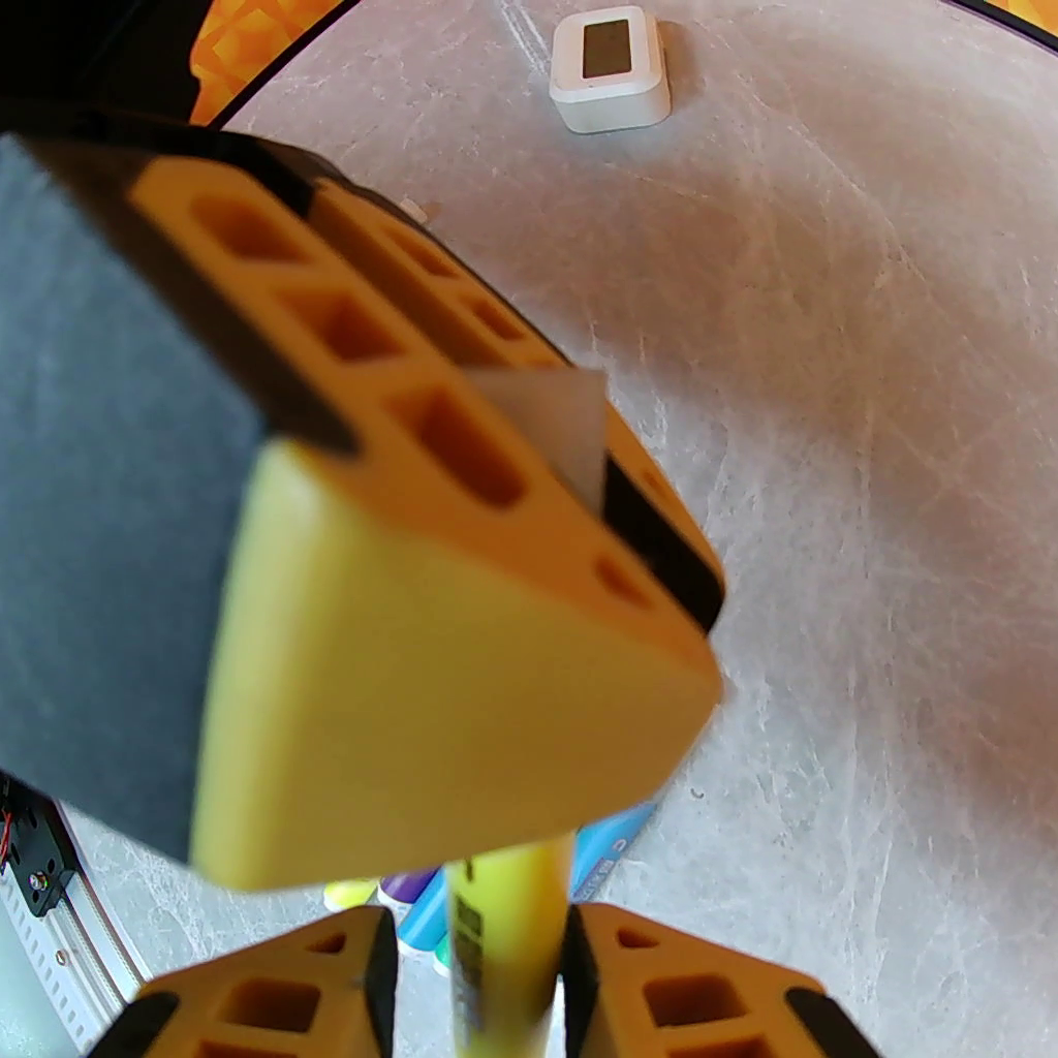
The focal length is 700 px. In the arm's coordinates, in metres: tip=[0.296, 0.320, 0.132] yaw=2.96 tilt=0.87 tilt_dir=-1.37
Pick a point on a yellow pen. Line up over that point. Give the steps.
Yellow pen: pixel (512, 929)
Where the gripper would land: (477, 912)
Gap right in the image ~ 0.008 m
Gap up in the image ~ 0.000 m
Image right, in the arm's axes = (cos(yaw), sin(yaw)) = (cos(2.96), sin(2.96)) = (-0.984, 0.181)
Image up, in the arm's axes = (-sin(yaw), cos(yaw)) = (-0.181, -0.984)
Move = gap right * image right + gap up * image up = 0.008 * (-0.984, 0.181) + 0.000 * (-0.181, -0.984) = (-0.008, 0.001) m
Goal = tip + move = (0.296, 0.320) + (-0.008, 0.001) = (0.288, 0.321) m
Distance to move = sqrt((-0.008)**2 + 0.001**2) = 0.008 m
Lined up to begin with (within 0.02 m)? 0.008 < 0.02, so yes
